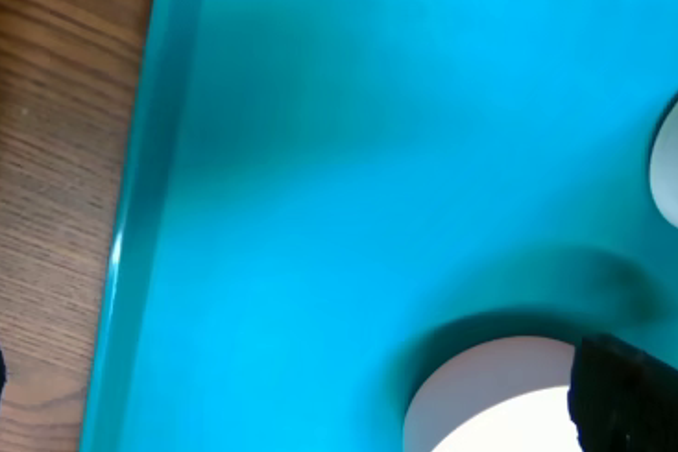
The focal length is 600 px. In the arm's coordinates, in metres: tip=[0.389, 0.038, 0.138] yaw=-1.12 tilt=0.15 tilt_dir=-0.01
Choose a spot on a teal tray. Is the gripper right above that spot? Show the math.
Teal tray: pixel (444, 11)
Spot straight below the gripper: (262, 113)
Offset right in the image ≈ 0.067 m
Offset up in the image ≈ 0.039 m
Image right, in the arm's axes = (cos(yaw), sin(yaw)) = (cos(-1.12), sin(-1.12)) = (0.436, -0.900)
Image up, in the arm's axes = (-sin(yaw), cos(yaw)) = (0.900, 0.436)
Move = offset right × image right + offset up × image up = 0.067 × (0.436, -0.900) + 0.039 × (0.900, 0.436) = (0.064, -0.043) m
Target = tip + move = (0.389, 0.038) + (0.064, -0.043) = (0.453, -0.005) m
Length of the move = √(0.064² + (-0.043)²) = 0.077 m
Lined up (within 0.02 m)? 0.077 ≥ 0.02, so no
